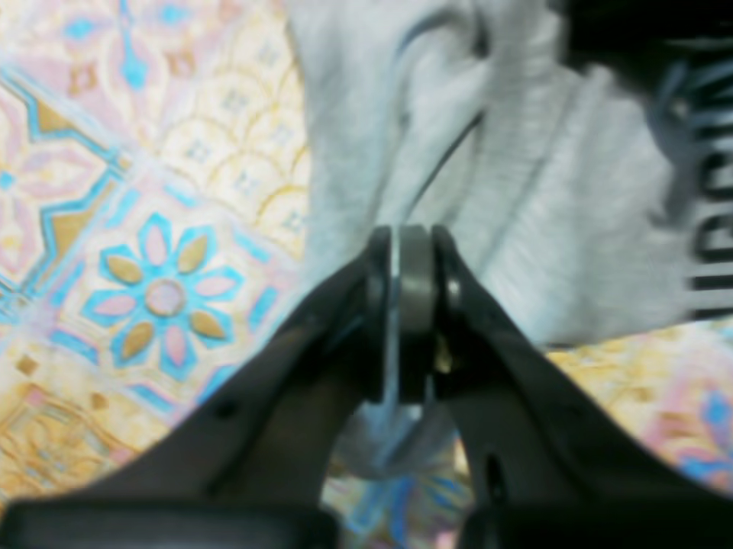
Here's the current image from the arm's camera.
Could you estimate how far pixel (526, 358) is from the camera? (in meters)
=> 0.070 m from the camera.
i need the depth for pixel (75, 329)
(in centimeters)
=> Somewhere near 19.6 cm.
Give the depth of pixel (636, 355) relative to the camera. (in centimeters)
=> About 18.9 cm.
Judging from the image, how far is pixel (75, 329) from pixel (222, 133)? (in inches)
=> It comes to 4.3 in.
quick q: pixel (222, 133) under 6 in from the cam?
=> No.
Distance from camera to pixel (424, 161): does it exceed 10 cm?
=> Yes.
